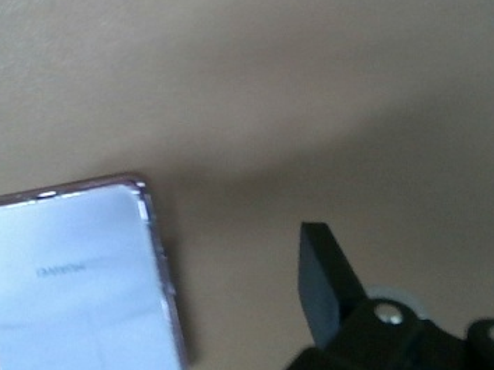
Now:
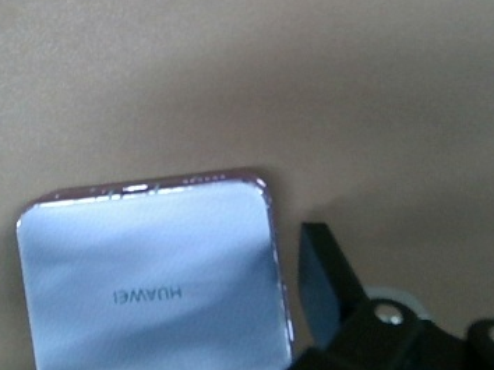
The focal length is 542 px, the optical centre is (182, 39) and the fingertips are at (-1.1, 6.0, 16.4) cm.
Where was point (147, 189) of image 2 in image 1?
[54, 194]
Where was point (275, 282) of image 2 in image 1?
[149, 256]
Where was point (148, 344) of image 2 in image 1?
[64, 304]
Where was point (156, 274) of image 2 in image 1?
[65, 255]
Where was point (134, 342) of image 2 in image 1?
[53, 307]
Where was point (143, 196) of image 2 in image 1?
[51, 200]
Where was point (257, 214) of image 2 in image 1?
[132, 209]
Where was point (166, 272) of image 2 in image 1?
[72, 253]
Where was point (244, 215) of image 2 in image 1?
[123, 210]
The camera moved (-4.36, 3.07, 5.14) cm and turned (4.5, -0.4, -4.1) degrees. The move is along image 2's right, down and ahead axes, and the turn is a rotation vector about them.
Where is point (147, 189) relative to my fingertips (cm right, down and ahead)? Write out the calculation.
Match in image 1: (54, 194)
Lens distortion: small
Without the rotation = (54, 194) rotated by (-4.5, 0.4, 4.1) degrees = (42, 231)
Parallax in x = 42 - 147 = -105 px
Pixels from centre = 42 - 182 = -140 px
Depth = (focal length × move right - pixels from centre × move ahead) / parallax = (542 × (-4.36) - (-140) × 5.14) / (-105) = (-2363.12 - (-719.6)) / (-105) = -1643.52 / (-105) = 15.7 cm
Right of the camera = (x - centre x) × depth / focal length = (147 - 182) × 15.7 / 542 = -1.0 cm
Down from the camera = (y - centre y) × depth / focal length = (189 - 39) × 15.7 / 542 = 4.3 cm
Offset = (right, down, depth) - fingertips = (-1.0, 4.3, 15.7) - (-1.1, 6.0, 16.4) = (0.1, -1.7, -0.7) cm
Would the fingertips close on that exact spot? maybe
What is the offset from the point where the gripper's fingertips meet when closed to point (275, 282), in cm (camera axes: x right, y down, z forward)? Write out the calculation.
Match in image 1: (149, 256)
Lens distortion: small
Without the rotation = (149, 256) rotated by (-4.5, 0.4, 4.1) degrees = (134, 304)
Parallax in x = 134 - 275 = -141 px
Pixels from centre = 134 - 182 = -48 px
Depth = (focal length × move right - pixels from centre × move ahead) / parallax = (542 × (-4.36) - (-48) × 5.14) / (-141) = (-2363.12 - (-246.72)) / (-141) = -2116.4 / (-141) = 15.0 cm
Right of the camera = (x - centre x) × depth / focal length = (275 - 182) × 15.0 / 542 = 2.6 cm
Down from the camera = (y - centre y) × depth / focal length = (282 - 39) × 15.0 / 542 = 6.7 cm
Offset = (right, down, depth) - fingertips = (2.6, 6.7, 15.0) - (-1.1, 6.0, 16.4) = (3.7, 0.7, -1.4) cm
Would the fingertips close on that exact spot? maybe
